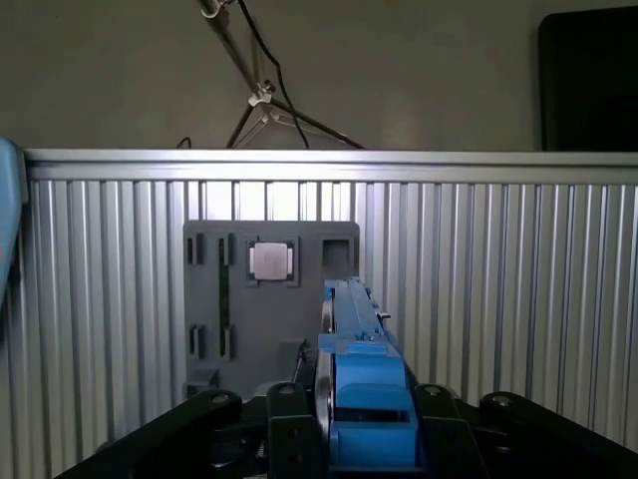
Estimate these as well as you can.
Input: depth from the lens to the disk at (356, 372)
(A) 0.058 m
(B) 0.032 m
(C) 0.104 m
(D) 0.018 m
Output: (C)
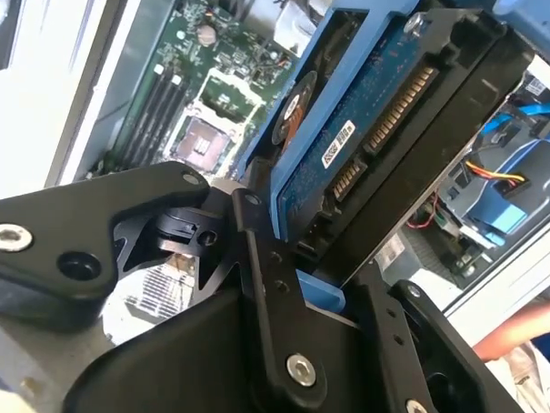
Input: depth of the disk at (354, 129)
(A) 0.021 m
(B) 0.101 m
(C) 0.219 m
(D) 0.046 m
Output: (B)
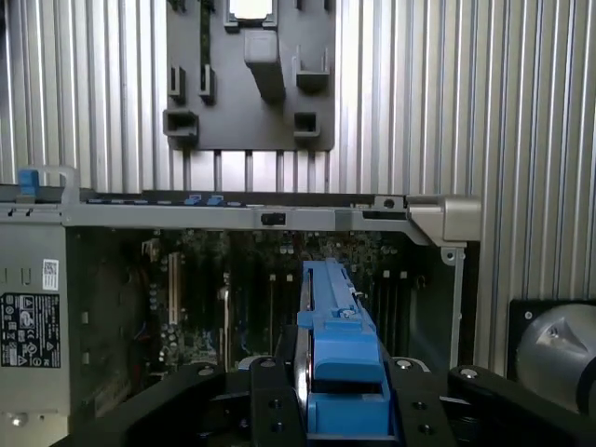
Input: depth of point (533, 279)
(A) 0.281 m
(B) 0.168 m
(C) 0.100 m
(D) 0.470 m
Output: (D)
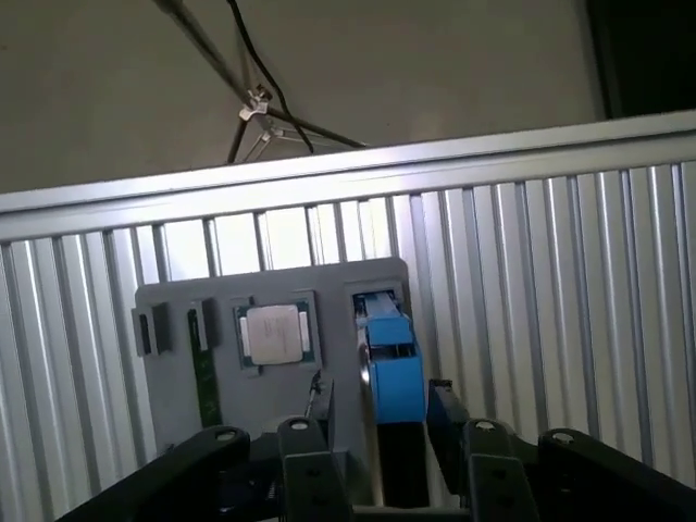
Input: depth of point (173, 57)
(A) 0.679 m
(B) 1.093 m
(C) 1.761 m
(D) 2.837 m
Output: (B)
